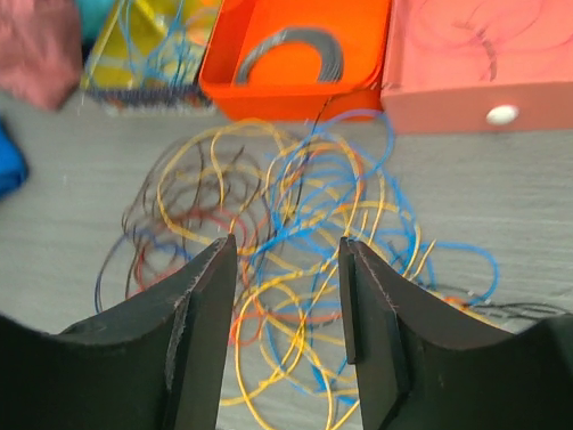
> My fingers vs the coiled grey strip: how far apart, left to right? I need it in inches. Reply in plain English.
0.9 inches to the right, roughly.
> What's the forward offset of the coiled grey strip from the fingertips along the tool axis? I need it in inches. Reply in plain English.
It's 14.5 inches.
